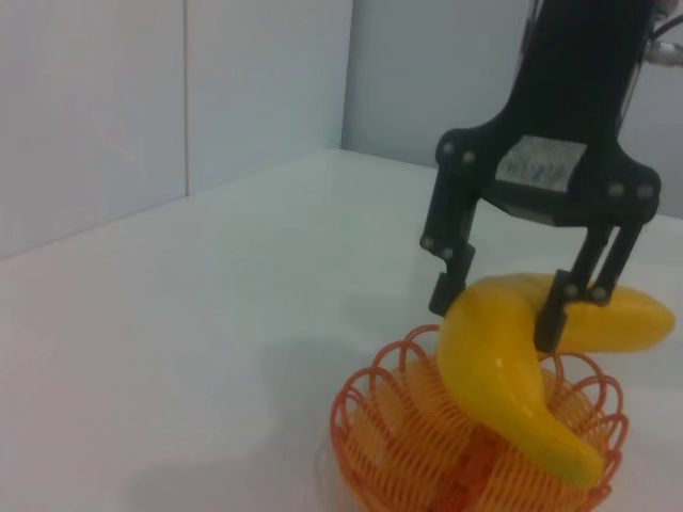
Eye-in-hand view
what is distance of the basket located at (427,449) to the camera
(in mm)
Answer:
336
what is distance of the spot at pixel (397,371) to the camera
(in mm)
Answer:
358
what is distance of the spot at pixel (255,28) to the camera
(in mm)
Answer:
782
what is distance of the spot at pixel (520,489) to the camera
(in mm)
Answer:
317
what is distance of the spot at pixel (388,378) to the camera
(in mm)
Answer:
350
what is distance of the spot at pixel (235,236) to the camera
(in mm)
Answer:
635
